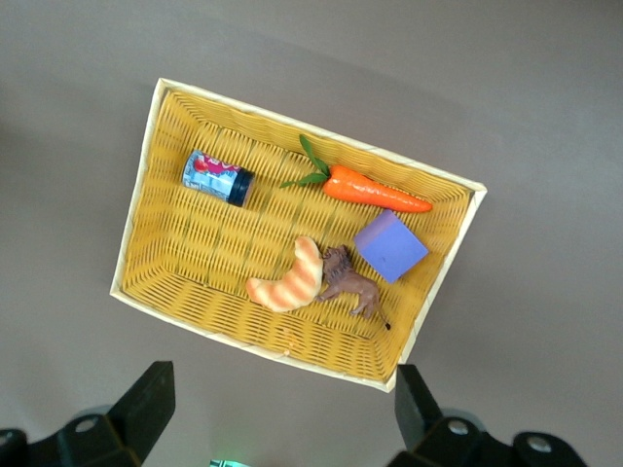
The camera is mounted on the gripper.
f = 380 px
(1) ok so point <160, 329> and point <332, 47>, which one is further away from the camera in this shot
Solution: Point <160, 329>.
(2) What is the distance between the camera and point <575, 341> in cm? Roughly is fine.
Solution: 53 cm.
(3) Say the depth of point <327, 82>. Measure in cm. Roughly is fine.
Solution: 46 cm.
